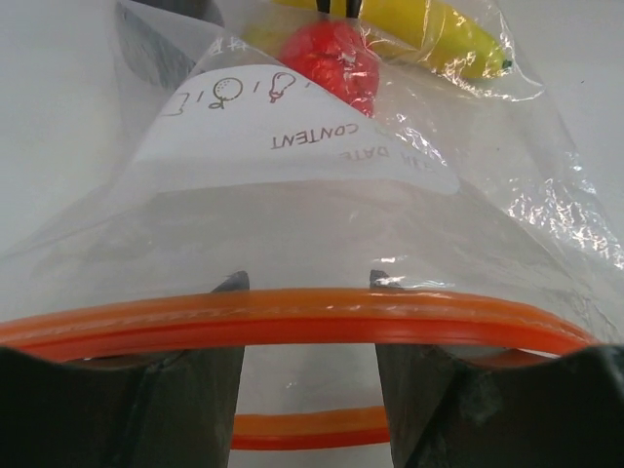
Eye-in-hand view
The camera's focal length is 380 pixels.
left or right the yellow banana at pixel x=441, y=39	right
the white label horizontal side vs hand	left
the red fruit sideways distance from gripper	8 mm right
